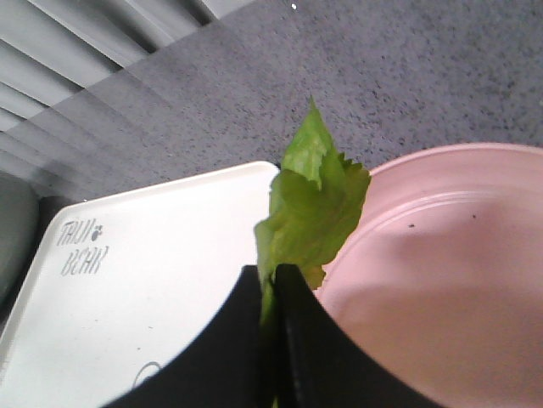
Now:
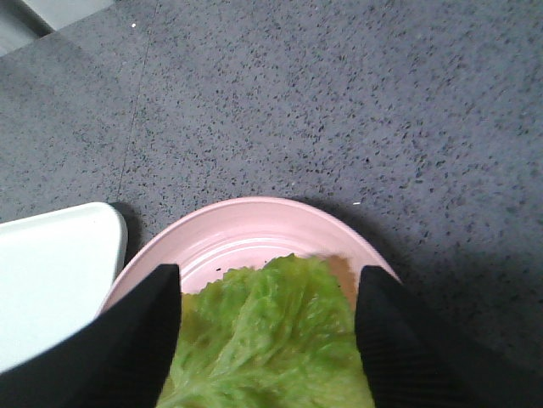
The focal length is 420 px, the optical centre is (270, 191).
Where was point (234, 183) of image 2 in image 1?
[402, 143]
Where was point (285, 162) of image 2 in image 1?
[465, 120]
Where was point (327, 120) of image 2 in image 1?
[517, 75]
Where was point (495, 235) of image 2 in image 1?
out of view
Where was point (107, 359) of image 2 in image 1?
on the gripper
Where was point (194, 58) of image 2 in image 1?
[357, 28]
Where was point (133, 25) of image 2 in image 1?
[294, 5]
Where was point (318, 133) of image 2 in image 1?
[507, 88]
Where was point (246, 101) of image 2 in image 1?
[416, 64]
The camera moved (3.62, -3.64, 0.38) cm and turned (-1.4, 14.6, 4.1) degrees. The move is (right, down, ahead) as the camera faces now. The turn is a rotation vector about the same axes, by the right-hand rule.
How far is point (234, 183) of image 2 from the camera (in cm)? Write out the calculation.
In image 1: (402, 143)
Lens distortion: small
Corrected for the turn = (402, 143) rotated by (1.4, -14.6, -4.1) degrees = (287, 130)
Disparity in x = 287 - 234 = 53 px
Pixels from centre = 287 - 270 = 17 px
Depth = (focal length * move right - pixels from centre * move ahead) / disparity = (420 * 3.62 - 17 * 0.38) / 53 = (1520.4 - 6.46) / 53 = 1513.94 / 53 = 28.6 cm
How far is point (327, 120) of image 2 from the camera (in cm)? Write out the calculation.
In image 1: (517, 75)
Lens distortion: small
Corrected for the turn = (517, 75) rotated by (1.4, -14.6, -4.1) degrees = (383, 64)
Disparity in x = 383 - 327 = 56 px
Pixels from centre = 383 - 270 = 113 px
Depth = (focal length * move right - pixels from centre * move ahead) / disparity = (420 * 3.62 - 113 * 0.38) / 56 = (1520.4 - 42.94) / 56 = 1477.46 / 56 = 26.4 cm
